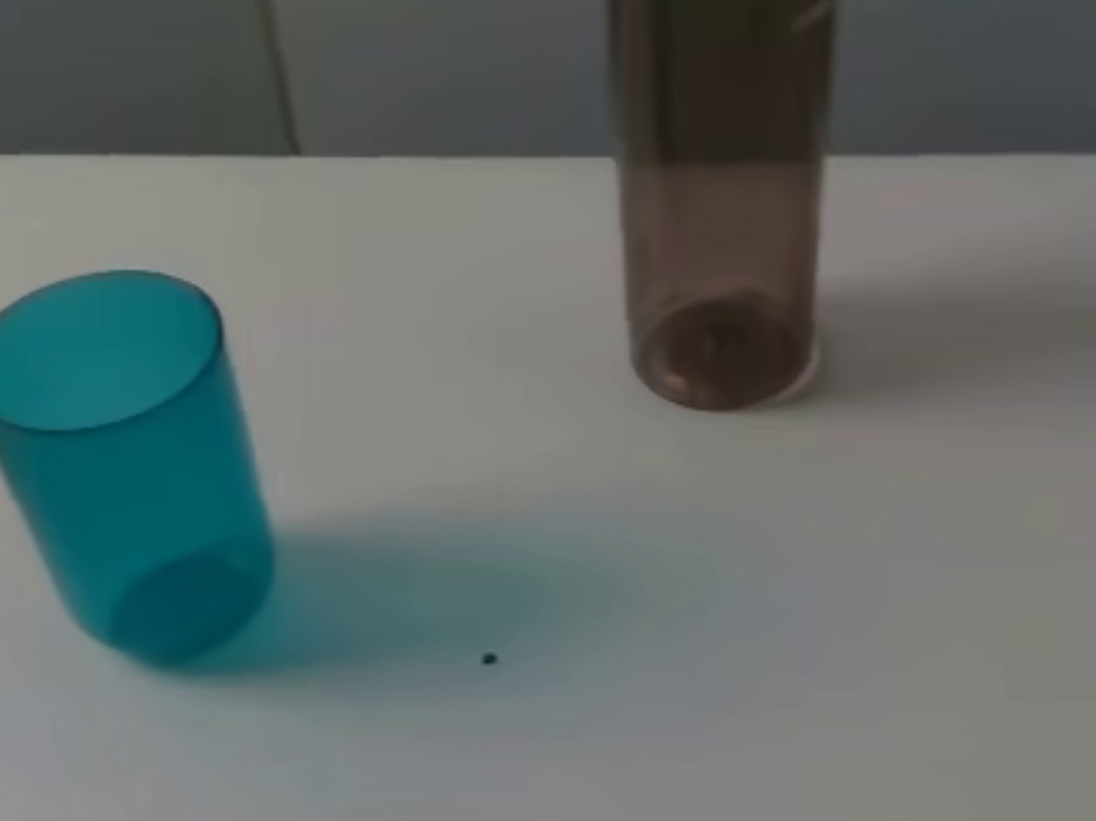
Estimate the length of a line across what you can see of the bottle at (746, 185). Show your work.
Actual size: about 6.2 cm
Edges: (622, 185), (822, 185)
Size in the image = 822 - 622 = 200 px
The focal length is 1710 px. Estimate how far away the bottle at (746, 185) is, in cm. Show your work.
Distance = focal length * actual size / size in the image = 1710 * 6.2 / 200 = 53.0 cm
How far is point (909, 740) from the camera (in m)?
0.483
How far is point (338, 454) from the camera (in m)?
0.575
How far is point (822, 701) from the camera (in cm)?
49.4
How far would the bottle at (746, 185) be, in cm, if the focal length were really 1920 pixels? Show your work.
Distance = focal length * actual size / size in the image = 1920 * 6.2 / 200 = 59.5 cm
